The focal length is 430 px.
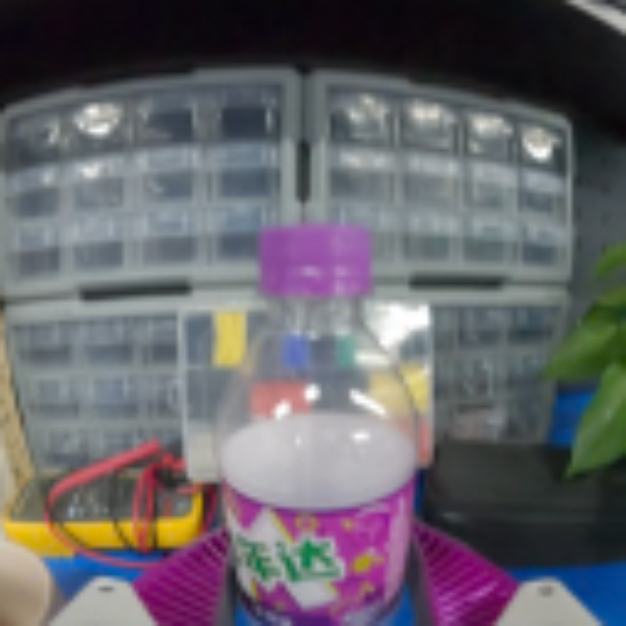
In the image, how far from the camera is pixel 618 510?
0.729ft

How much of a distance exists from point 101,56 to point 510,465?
1.793ft

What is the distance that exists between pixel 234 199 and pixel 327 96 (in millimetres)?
118

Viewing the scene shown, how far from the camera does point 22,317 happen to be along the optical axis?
0.321 metres

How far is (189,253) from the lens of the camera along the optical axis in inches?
13.45

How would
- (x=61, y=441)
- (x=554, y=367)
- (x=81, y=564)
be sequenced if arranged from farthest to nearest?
1. (x=61, y=441)
2. (x=554, y=367)
3. (x=81, y=564)

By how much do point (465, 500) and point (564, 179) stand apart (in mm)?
332

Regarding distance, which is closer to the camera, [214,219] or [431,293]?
[214,219]

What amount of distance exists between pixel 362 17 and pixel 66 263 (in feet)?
1.099

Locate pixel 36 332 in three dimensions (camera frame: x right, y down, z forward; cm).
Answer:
(-24.6, 1.2, 32.7)

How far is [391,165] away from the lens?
351 mm

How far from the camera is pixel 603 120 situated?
1.629 feet

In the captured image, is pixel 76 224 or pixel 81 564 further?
pixel 76 224

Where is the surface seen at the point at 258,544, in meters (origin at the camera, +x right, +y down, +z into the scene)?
(-0.014, 0.060, 0.100)

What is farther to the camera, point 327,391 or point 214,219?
point 214,219

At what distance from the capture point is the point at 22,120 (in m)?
0.288

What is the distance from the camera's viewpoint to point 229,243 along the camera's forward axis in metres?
0.345

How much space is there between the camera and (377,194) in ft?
1.162

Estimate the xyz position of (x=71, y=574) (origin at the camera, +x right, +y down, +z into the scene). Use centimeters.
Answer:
(-19.1, 19.7, 24.9)

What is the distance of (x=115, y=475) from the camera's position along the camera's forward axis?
1.042 ft

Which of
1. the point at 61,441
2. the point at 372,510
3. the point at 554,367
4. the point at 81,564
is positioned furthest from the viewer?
the point at 61,441

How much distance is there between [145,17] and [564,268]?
0.468m

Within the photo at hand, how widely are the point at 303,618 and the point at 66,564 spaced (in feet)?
0.901
